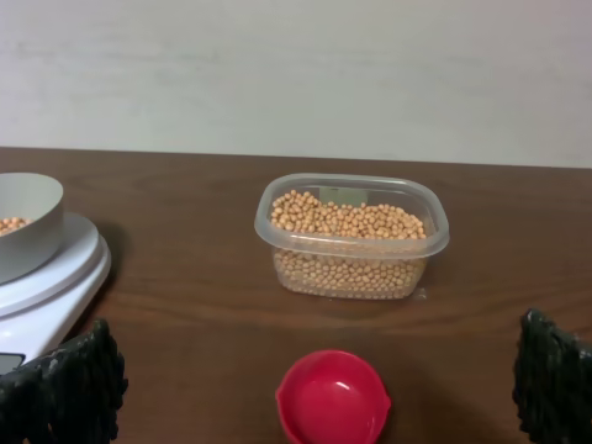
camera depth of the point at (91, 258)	346 mm
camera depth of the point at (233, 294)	358 mm
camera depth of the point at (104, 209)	483 mm
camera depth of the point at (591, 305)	345 mm
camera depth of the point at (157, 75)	569 mm
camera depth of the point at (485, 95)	554 mm
